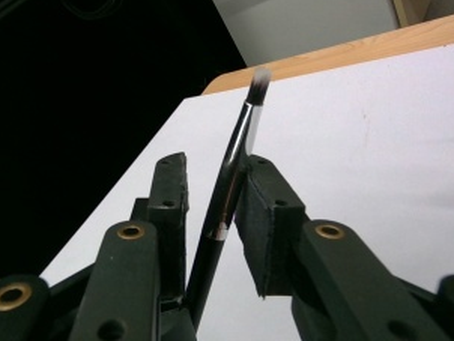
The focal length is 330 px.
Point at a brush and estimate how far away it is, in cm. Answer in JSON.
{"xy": [230, 179], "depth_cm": 8.1}
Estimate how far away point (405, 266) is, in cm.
20.4
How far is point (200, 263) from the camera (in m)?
0.10
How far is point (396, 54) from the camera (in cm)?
38.4
